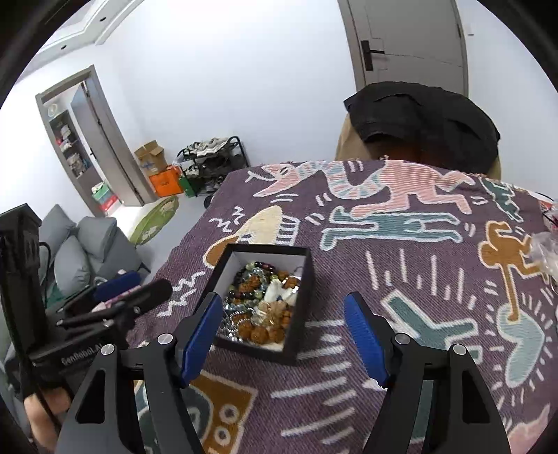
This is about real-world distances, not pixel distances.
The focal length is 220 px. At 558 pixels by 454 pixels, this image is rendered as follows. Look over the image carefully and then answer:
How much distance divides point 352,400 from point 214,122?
2.044 metres

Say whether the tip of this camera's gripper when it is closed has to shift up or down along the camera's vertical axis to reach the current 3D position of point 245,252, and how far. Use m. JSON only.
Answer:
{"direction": "up", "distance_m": 0.022}

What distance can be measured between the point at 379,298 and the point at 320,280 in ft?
0.254

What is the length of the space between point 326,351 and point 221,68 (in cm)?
189.3

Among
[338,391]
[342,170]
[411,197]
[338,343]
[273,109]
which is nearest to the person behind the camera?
[338,391]

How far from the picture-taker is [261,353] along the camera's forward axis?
0.177 m

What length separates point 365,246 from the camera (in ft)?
0.930

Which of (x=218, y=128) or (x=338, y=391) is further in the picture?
(x=218, y=128)

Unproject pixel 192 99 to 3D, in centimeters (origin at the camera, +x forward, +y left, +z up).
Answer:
(150.1, 81.0, 127.0)

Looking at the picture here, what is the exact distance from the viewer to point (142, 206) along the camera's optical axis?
240.9cm

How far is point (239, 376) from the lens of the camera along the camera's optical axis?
19.7 cm

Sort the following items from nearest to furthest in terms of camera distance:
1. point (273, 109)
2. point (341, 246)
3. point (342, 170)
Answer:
1. point (341, 246)
2. point (342, 170)
3. point (273, 109)

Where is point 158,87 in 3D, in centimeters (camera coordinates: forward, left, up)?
(142.4, 119.7, 148.4)

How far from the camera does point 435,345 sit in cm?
16.6

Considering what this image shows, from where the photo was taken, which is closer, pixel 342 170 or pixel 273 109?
pixel 342 170

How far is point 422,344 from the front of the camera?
17.3 cm

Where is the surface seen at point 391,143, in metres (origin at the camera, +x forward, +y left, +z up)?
(0.478, -0.292, 0.260)

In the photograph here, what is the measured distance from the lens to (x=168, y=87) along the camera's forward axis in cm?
142.9

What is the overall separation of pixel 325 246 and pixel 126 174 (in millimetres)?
2900

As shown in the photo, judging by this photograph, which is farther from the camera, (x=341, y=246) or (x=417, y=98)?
(x=417, y=98)

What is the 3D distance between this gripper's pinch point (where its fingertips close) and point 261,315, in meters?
0.101

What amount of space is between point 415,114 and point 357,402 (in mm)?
632

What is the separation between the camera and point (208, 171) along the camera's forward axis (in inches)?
71.44

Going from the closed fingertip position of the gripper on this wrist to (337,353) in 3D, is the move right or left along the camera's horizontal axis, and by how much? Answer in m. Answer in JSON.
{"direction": "right", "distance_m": 0.056}

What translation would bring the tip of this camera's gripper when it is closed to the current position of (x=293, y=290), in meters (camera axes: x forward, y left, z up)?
(0.087, -0.010, -0.015)

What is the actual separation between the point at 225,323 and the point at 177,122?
7.157ft

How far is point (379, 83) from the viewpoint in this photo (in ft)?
1.564
